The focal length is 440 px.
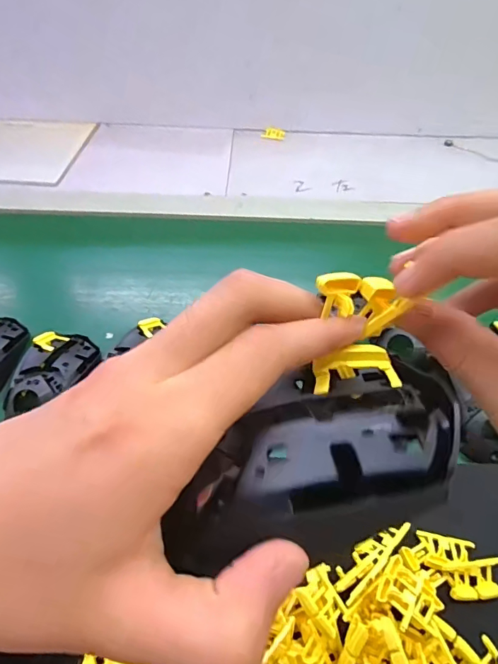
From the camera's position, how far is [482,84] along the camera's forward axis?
79.0 centimetres

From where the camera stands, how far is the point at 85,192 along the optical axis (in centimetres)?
72.8

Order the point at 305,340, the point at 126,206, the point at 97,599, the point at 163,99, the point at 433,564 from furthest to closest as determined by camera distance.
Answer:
the point at 163,99
the point at 126,206
the point at 433,564
the point at 305,340
the point at 97,599

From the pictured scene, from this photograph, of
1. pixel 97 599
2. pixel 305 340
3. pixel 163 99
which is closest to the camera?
pixel 97 599

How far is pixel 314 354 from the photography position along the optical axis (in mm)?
143

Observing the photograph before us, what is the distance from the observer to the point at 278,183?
716 millimetres

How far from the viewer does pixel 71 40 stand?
2.503 feet

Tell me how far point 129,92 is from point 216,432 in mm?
860

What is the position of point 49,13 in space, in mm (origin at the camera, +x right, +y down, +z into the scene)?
(-338, -538, 737)

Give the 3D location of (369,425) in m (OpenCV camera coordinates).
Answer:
(0.035, 0.027, 0.128)

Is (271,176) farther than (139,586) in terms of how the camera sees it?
Yes

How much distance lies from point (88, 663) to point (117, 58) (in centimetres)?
85.3

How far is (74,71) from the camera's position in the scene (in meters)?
0.805

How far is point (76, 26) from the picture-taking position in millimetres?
740

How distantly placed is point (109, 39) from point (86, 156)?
0.193 metres

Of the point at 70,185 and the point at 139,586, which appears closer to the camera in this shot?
the point at 139,586

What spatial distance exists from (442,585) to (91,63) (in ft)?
3.004

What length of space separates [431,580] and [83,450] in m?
0.312

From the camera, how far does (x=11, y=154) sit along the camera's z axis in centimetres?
77.4

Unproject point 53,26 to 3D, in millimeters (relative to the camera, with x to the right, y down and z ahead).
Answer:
(-338, -527, 753)

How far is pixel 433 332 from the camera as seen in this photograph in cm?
15.7

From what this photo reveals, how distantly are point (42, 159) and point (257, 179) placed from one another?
38.2 centimetres

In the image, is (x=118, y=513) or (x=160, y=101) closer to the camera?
(x=118, y=513)
